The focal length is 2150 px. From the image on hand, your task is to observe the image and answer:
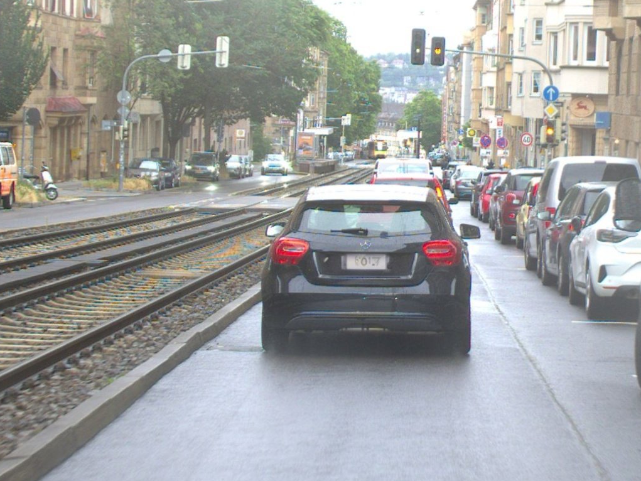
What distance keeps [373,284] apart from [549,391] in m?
1.92

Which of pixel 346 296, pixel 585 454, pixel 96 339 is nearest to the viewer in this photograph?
pixel 585 454

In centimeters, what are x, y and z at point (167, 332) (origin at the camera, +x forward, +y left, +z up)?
(2150, 152, -91)

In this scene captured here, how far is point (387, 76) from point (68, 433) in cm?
599

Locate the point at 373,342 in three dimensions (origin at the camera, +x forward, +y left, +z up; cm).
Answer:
(1736, -43, -82)

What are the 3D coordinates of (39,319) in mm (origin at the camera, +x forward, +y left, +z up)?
(22851, 2971, -826)

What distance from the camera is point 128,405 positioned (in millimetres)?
13337

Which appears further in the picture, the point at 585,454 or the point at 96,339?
the point at 96,339

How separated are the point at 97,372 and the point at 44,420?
3.36 metres

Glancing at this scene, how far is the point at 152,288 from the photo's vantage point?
31.1 m

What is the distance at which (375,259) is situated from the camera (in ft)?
56.6

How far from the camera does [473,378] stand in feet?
55.4

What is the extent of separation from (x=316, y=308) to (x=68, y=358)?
2600 mm

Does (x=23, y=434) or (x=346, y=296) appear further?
(x=346, y=296)

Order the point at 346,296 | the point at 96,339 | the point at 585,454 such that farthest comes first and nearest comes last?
the point at 96,339 → the point at 346,296 → the point at 585,454

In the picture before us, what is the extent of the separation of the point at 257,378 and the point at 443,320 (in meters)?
1.58

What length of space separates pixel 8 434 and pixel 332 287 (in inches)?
200

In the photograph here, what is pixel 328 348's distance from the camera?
57.6ft

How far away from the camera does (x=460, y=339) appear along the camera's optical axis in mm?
17184

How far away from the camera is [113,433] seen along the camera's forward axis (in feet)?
41.5

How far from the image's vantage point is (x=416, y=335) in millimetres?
17165

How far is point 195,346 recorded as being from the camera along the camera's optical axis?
19.3m
